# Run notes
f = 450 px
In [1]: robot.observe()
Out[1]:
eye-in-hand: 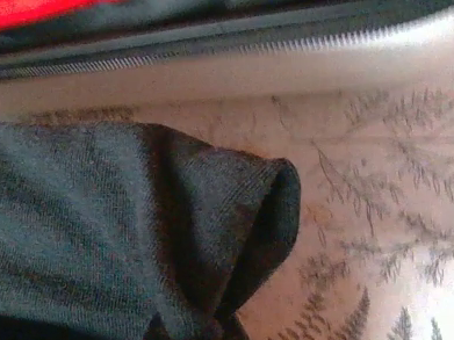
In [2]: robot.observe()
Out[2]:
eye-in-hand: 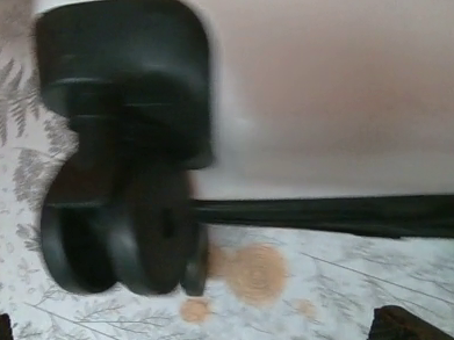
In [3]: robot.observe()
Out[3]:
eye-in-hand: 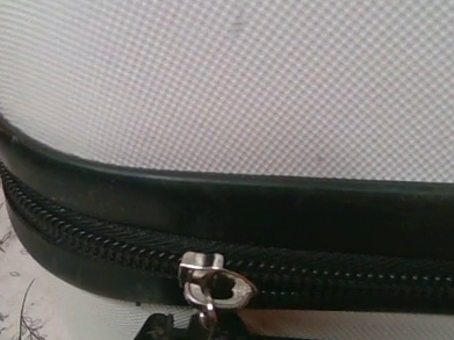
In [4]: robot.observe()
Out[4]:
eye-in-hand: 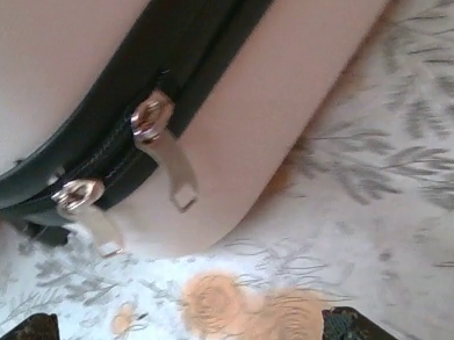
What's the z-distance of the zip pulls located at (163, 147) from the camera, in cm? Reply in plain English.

Looking through the camera, the zip pulls located at (163, 147) is about 13.2 cm away.

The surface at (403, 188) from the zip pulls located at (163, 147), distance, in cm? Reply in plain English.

In the real scene, the surface at (403, 188) and the zip pulls located at (163, 147) are separated by 11.6 cm, point to point.

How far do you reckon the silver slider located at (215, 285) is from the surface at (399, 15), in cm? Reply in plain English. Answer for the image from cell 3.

Measured in 3D, the distance from the silver slider located at (215, 285) to the surface at (399, 15) is 5.2 cm.

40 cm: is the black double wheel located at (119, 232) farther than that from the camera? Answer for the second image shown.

no

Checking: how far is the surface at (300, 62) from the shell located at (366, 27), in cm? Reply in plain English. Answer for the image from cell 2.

The Euclidean distance from the surface at (300, 62) to the shell located at (366, 27) measures 2.4 cm.

